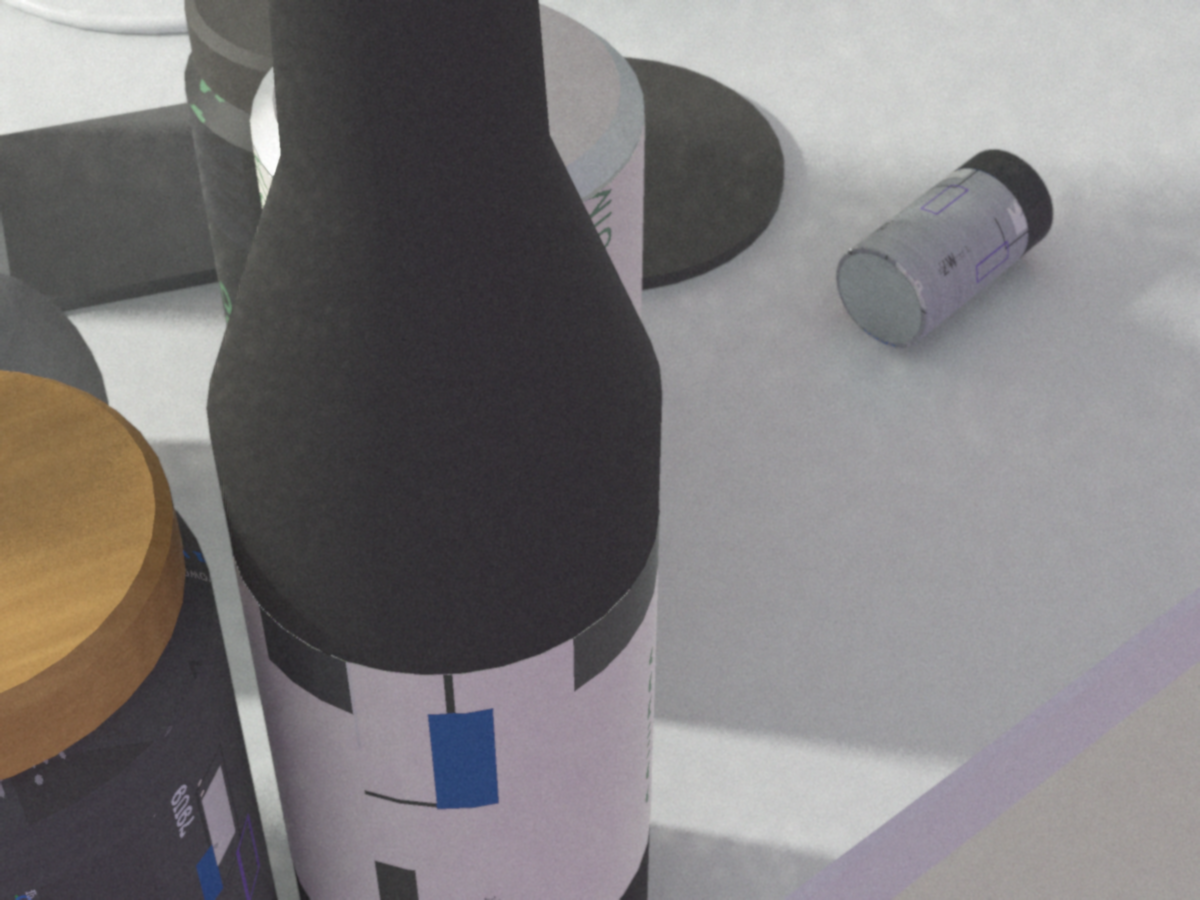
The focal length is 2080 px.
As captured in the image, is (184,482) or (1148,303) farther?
(1148,303)

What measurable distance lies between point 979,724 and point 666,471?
0.297 feet

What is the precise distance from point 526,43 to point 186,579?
9.5 cm

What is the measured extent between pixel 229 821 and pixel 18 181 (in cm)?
26.5

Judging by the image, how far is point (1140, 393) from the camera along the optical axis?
0.470 m

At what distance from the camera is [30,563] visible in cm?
26.1

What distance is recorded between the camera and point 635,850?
13.05 inches

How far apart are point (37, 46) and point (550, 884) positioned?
1.110 ft

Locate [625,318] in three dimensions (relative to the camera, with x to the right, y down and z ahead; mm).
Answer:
(3, -17, 263)

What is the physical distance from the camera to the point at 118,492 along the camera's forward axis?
0.270m

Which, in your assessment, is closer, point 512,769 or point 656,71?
point 512,769

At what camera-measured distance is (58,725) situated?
25.4cm

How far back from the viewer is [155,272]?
0.492 meters

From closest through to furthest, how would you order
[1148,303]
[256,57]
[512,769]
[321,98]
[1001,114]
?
[321,98] < [512,769] < [256,57] < [1148,303] < [1001,114]

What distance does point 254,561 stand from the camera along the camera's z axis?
0.271 meters

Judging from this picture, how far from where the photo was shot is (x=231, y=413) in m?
0.261

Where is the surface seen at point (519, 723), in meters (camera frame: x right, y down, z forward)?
(-0.011, 0.037, 0.281)

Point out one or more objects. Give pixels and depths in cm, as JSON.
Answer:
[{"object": "tile", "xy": [106, 208], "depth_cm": 50.9}]
